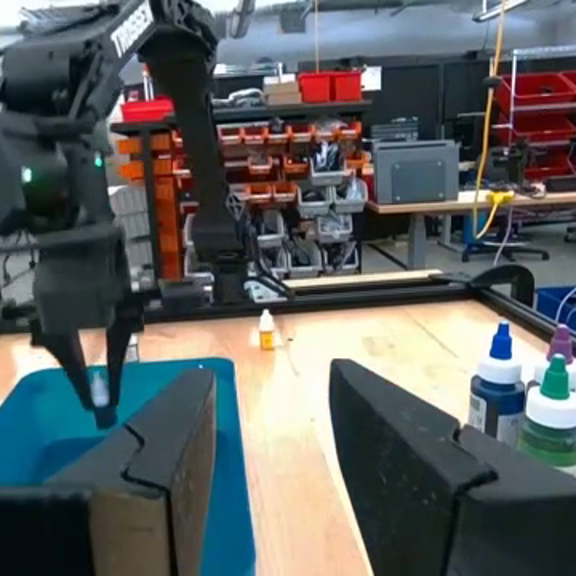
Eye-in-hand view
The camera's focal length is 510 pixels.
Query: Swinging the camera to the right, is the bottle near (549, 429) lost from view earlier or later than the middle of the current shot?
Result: Later
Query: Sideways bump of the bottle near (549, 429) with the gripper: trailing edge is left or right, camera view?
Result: Left
